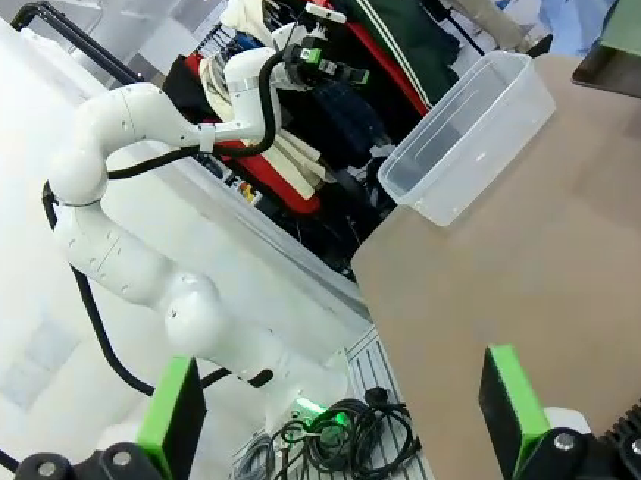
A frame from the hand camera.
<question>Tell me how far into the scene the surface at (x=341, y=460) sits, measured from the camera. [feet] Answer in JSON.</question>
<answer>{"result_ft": 3}</answer>
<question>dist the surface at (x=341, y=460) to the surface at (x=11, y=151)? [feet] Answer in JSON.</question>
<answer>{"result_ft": 6}</answer>
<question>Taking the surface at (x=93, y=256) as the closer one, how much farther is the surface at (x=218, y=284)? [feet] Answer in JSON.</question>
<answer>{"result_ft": 4}</answer>
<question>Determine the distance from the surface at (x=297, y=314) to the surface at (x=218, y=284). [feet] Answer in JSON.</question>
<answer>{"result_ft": 1}</answer>
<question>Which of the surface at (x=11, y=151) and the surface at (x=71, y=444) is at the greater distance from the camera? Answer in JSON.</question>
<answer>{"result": "surface at (x=71, y=444)"}</answer>
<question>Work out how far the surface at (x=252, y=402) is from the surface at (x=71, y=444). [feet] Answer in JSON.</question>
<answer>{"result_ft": 3}</answer>
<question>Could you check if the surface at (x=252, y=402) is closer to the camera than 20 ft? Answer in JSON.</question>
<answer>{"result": true}</answer>
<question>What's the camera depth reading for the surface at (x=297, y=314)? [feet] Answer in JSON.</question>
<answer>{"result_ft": 7}</answer>
